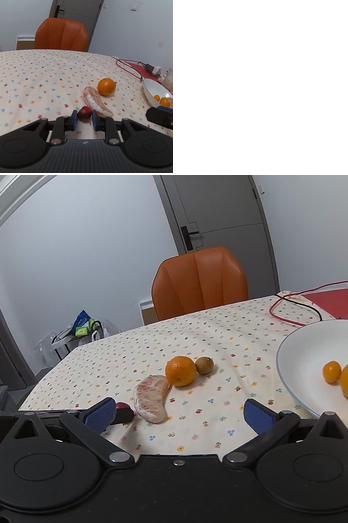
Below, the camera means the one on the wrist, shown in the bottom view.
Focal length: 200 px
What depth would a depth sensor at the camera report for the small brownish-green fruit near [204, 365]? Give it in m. 0.28 m.
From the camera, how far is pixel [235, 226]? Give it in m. Pixel [235, 226] sits about 1.53 m away.
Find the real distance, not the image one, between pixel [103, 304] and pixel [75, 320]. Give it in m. Roughly 0.43 m.
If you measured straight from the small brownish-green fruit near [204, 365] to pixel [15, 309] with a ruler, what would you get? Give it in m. Straight line: 2.93 m.
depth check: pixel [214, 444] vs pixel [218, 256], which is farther That's pixel [218, 256].
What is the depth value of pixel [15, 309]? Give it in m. Estimated at 2.08 m.
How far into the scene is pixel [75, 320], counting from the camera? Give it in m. That's 2.11 m.
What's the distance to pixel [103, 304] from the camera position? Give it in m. Roughly 2.01 m.
